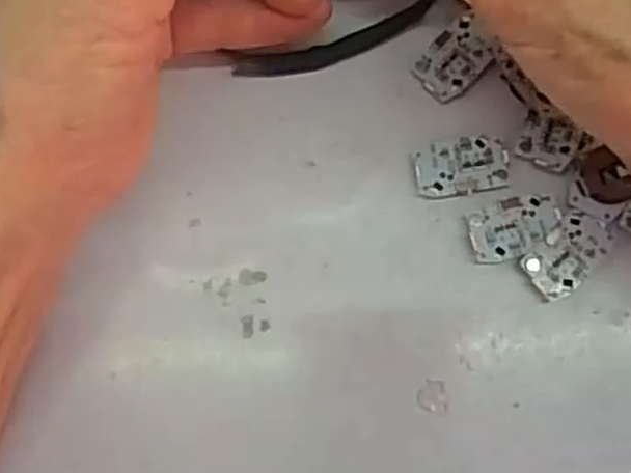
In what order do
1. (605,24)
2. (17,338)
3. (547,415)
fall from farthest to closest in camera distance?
(547,415) → (17,338) → (605,24)

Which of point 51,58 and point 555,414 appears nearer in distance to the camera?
point 51,58

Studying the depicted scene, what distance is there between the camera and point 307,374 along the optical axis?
0.248 m

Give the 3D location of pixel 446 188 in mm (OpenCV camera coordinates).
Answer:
(41, -15, 252)

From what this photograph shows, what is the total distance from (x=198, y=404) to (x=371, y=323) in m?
0.059

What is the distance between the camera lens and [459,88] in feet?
0.844

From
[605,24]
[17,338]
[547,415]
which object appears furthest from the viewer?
[547,415]

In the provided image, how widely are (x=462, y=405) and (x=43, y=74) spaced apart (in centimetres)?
15.3

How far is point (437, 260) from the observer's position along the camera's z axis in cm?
25.1

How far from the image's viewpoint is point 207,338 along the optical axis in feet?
0.819

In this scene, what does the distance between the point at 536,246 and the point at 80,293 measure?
0.464ft

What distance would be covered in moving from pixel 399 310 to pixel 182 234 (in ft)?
0.238

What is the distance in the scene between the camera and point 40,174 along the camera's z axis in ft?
0.611

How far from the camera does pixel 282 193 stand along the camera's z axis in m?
0.257

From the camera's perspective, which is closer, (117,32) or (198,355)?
(117,32)

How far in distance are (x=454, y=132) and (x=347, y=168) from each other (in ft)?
0.118

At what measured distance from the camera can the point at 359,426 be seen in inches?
9.65

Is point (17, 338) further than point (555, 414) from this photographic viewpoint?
No

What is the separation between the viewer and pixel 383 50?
261 millimetres

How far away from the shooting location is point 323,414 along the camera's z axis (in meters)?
0.246

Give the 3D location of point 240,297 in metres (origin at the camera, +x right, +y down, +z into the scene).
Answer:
(-0.024, 0.019, 0.252)

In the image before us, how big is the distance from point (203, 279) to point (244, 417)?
0.044m

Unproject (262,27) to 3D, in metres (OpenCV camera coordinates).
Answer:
(-0.016, -0.063, 0.242)
